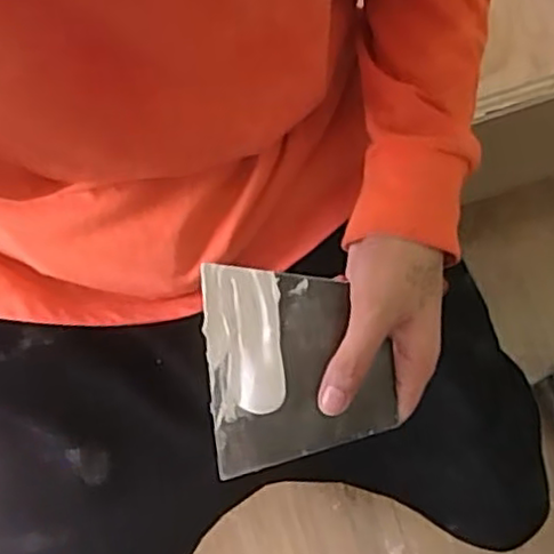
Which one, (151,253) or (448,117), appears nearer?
(448,117)

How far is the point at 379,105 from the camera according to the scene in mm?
402

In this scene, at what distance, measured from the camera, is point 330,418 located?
39.6cm

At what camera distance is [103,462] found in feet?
1.685

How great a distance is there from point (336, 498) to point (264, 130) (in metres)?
0.633

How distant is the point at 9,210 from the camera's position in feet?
1.540

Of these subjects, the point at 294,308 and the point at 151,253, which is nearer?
the point at 294,308

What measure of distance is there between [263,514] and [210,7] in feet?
2.480

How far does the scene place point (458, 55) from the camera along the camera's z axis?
0.380 m

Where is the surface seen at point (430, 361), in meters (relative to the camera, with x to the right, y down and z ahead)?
(0.081, 0.045, 0.390)

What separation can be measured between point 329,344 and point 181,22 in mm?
171

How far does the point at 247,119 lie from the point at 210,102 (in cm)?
3.1

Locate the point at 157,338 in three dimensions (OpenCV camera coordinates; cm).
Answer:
(-8.0, 4.3, 51.3)

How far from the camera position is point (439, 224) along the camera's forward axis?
38.2cm

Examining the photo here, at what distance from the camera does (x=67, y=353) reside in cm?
49.4

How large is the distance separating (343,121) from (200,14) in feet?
0.541

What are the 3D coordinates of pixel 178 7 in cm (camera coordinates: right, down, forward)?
(-4.2, -11.6, 33.7)

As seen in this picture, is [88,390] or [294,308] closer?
[294,308]

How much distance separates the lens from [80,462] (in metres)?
0.509

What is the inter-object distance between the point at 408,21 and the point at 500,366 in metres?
0.277

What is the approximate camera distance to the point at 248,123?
430 mm
